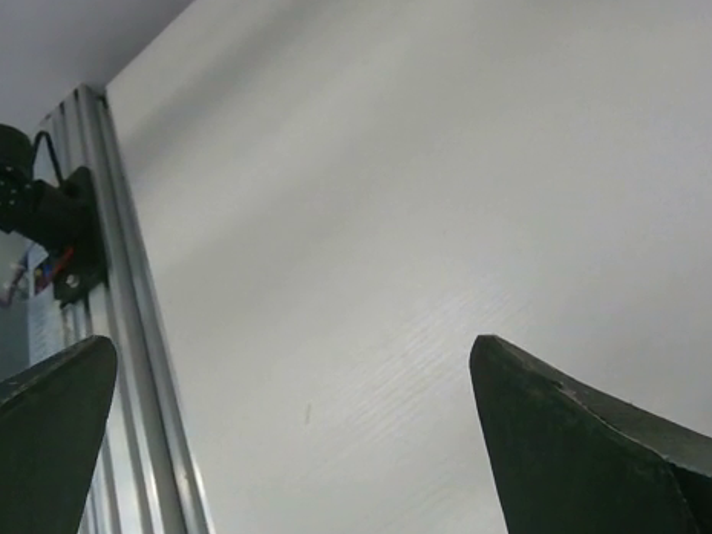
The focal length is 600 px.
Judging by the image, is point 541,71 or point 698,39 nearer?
point 698,39

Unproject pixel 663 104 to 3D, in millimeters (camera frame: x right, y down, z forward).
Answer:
(180, -95, 365)

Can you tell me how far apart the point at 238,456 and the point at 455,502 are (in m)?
0.157

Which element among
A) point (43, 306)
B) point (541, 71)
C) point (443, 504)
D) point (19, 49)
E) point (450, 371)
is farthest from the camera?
point (19, 49)

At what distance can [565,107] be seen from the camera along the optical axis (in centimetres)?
39.9

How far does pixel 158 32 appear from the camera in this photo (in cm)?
83.7

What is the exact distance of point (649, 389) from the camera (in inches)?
11.79

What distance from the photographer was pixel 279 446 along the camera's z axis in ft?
1.285

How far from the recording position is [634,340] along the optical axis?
313 mm

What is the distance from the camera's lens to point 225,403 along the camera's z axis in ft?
1.415

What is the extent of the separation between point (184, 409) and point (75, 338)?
0.599 ft

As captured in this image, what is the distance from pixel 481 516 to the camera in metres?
0.311

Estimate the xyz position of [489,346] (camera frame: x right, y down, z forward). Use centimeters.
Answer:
(3.0, 1.8, 14.1)

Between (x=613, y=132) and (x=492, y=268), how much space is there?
109 millimetres

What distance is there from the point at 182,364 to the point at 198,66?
0.381 metres

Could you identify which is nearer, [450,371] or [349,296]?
[450,371]

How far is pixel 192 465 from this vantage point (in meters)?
0.421

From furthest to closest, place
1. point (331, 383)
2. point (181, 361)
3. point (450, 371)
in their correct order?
point (181, 361), point (331, 383), point (450, 371)

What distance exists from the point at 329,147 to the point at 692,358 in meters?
0.308

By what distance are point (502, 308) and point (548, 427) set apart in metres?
0.256

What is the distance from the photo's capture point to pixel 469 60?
0.463 meters

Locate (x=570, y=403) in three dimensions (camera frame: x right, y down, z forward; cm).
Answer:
(3.5, 2.3, 10.3)

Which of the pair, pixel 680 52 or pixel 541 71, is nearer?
pixel 680 52
